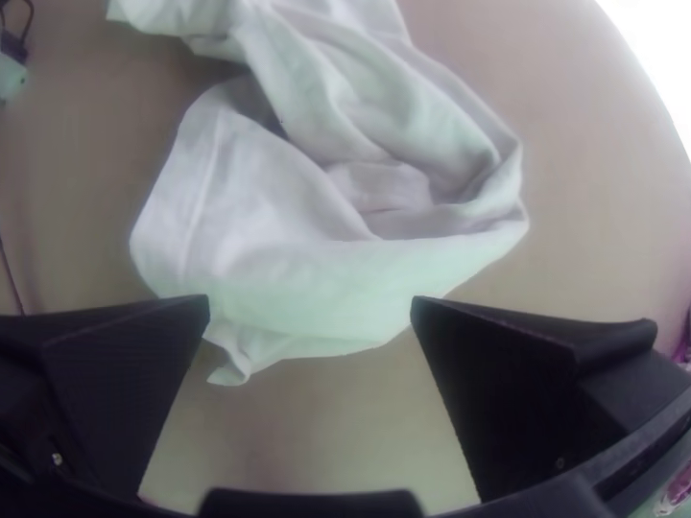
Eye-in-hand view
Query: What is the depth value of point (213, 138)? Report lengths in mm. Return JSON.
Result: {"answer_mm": 151}
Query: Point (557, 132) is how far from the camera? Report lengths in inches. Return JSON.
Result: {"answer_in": 8.9}
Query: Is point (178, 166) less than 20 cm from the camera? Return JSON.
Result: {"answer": true}
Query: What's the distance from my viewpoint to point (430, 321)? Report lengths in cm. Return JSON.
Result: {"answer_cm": 10.1}
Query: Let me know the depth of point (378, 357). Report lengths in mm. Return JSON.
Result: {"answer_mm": 226}
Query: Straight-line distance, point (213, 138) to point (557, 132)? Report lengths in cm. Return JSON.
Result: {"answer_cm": 26.8}
